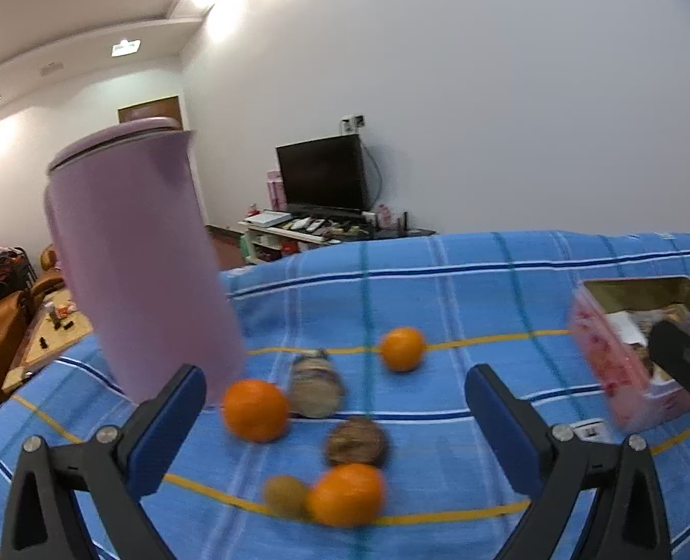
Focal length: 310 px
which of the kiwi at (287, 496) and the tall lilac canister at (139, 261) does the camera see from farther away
the tall lilac canister
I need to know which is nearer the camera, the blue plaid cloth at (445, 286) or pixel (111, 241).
pixel (111, 241)
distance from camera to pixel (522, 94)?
99.9 cm
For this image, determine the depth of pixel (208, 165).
348.1 cm
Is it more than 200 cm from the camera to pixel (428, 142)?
no
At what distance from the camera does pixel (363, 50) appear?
142.9 cm
